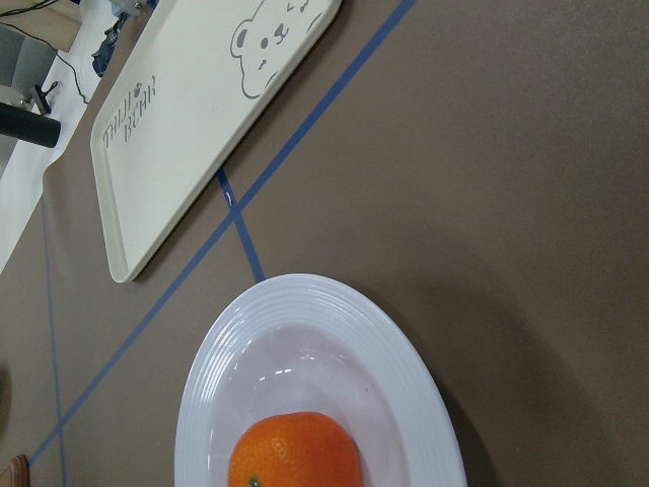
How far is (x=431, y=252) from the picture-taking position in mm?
258

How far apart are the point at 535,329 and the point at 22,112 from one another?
4.108ft

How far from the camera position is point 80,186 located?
0.657 meters

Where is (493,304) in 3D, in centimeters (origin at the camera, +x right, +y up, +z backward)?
(8.2, -3.1, -23.0)

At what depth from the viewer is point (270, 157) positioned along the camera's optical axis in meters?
0.369

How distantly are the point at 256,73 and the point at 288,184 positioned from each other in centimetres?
11.4

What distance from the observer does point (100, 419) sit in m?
0.502

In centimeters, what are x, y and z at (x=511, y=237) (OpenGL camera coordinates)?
(9.1, 0.2, -22.9)

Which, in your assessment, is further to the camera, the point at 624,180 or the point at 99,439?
the point at 99,439

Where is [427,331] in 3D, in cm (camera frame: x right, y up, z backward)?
(5.5, -4.8, -25.2)

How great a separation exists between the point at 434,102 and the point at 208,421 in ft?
0.827

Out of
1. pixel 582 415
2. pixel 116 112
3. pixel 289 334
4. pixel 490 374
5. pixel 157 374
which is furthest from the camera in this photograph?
pixel 116 112

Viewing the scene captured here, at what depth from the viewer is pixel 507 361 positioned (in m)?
0.221

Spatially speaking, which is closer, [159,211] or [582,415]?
[582,415]

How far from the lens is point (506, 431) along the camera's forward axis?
0.708 ft

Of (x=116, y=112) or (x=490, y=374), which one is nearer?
(x=490, y=374)

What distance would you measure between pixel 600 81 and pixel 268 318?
0.216 m

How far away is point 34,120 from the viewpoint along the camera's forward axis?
1113 millimetres

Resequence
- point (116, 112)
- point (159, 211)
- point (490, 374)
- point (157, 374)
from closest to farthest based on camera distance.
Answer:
point (490, 374) < point (157, 374) < point (159, 211) < point (116, 112)

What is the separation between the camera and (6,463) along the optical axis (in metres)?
0.699

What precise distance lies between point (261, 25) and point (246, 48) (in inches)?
0.90

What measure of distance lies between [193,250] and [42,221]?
18.62 inches

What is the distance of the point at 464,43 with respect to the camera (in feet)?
0.867
